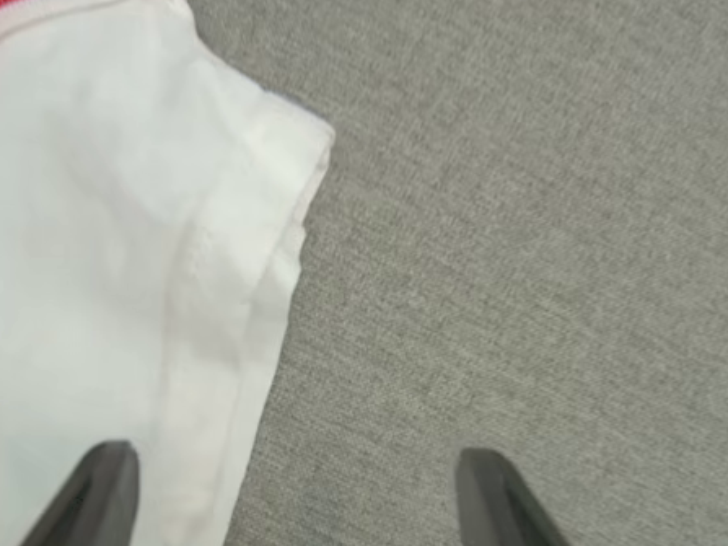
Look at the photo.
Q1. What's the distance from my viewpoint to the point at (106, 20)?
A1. 160 millimetres.

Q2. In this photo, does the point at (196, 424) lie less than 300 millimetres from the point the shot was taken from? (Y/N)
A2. Y.

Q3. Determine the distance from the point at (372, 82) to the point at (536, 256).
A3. 55 millimetres.

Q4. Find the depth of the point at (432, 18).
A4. 199 millimetres.

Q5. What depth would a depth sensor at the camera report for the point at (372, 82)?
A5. 192 millimetres.

